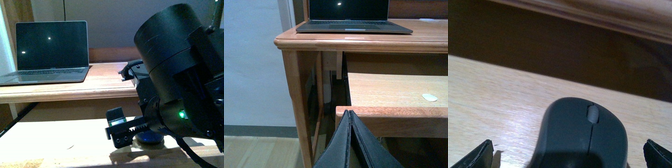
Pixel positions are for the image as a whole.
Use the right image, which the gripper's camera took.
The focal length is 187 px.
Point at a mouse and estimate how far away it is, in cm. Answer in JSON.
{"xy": [579, 155], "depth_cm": 9.4}
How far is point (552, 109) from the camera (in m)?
0.115
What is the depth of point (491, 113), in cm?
13.4
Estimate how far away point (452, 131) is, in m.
0.123
